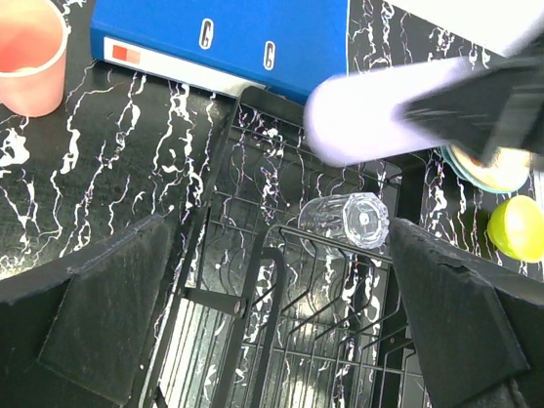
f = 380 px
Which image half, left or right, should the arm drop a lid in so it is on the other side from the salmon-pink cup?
right
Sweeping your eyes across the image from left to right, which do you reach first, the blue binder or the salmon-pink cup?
the salmon-pink cup
